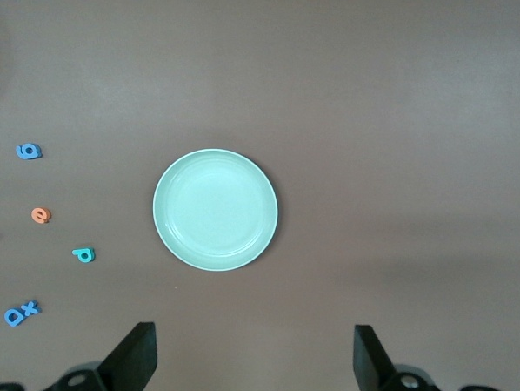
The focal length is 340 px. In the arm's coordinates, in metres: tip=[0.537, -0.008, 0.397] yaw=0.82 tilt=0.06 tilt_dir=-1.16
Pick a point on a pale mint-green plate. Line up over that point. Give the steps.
Pale mint-green plate: pixel (215, 207)
Spot straight below the gripper: (276, 207)
Error right in the picture ~ -0.102 m
Error up in the picture ~ -0.002 m
Picture right, in the arm's axes = (cos(yaw), sin(yaw)) = (cos(0.82), sin(0.82)) = (0.682, 0.731)
Picture up, in the arm's axes = (-sin(yaw), cos(yaw)) = (-0.731, 0.682)
Move = error right * picture right + error up * picture up = -0.102 * (0.682, 0.731) + (-0.002) * (-0.731, 0.682) = (-0.068, -0.076) m
New position = tip + move = (0.537, -0.008) + (-0.068, -0.076) = (0.469, -0.084) m
Distance to move = sqrt((-0.068)**2 + (-0.076)**2) = 0.102 m
Lined up to begin with (within 0.02 m)? 0.102 >= 0.02, so no
